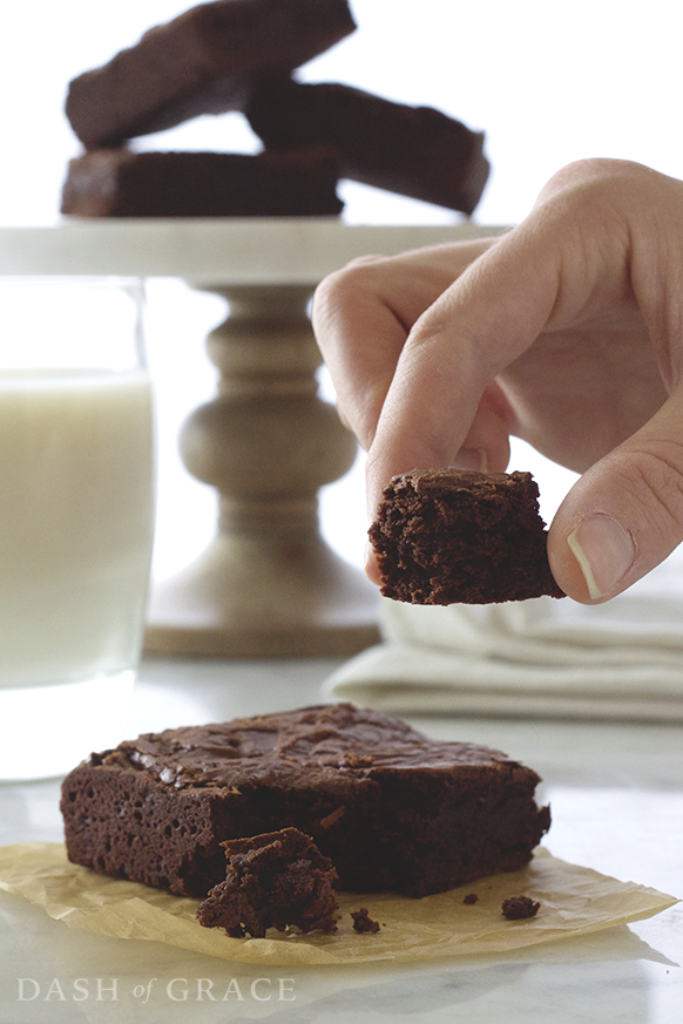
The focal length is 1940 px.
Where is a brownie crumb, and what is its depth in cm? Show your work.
Pixel: (272, 887)
Opposite edges: (201, 903), (336, 873)
Span in pixels = √((336 − 201)² + (903 − 873)²) = 138 px
Physical span ≈ 2.1 cm
Distance = focal length × physical span / span in pixels = 1940 × 2.1 / 138 = 29.5 cm
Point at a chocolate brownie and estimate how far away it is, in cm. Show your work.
Pixel: (311, 792)
Opposite edges: (65, 799), (547, 809)
Span in pixels = √((547 − 65)² + (809 − 799)²) = 482 px
Physical span ≈ 7.9 cm
Distance = focal length × physical span / span in pixels = 1940 × 7.9 / 482 = 31.8 cm
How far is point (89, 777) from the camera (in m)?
0.327
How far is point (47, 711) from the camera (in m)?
0.373
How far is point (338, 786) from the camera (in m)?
0.312
